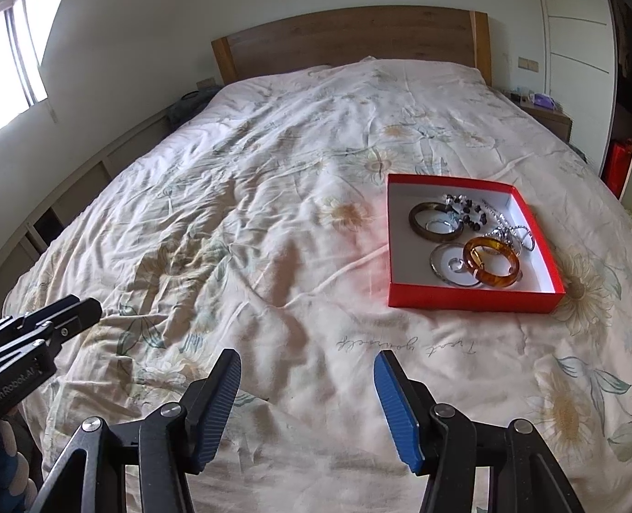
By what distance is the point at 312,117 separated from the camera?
31.05 inches

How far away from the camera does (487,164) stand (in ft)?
1.465

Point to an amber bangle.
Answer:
(491, 262)

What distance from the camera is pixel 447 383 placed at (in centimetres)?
20.5

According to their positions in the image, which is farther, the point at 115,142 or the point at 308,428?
the point at 115,142

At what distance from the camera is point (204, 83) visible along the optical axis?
1.817 meters

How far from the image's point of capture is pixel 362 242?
370 mm

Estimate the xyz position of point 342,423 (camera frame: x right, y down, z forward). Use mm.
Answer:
(24, 140, 208)

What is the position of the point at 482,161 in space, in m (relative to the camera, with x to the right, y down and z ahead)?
(0.318, -0.189, 0.456)

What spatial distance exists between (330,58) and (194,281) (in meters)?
1.800

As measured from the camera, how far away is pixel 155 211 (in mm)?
518

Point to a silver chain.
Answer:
[513,235]

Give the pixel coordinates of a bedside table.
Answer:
(546,114)

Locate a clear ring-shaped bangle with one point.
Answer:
(452, 264)

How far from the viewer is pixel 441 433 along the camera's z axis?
6.3 cm

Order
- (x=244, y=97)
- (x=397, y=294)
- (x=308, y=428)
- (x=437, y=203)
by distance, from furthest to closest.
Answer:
(x=244, y=97), (x=437, y=203), (x=397, y=294), (x=308, y=428)

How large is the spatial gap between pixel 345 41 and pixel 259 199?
5.361ft

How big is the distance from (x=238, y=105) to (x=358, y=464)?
151.9 cm

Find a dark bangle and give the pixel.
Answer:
[435,220]

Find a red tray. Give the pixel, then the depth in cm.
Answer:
(475,301), 24.7 cm

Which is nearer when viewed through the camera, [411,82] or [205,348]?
[205,348]

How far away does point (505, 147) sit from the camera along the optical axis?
496mm

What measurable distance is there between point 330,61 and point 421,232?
1.748 meters
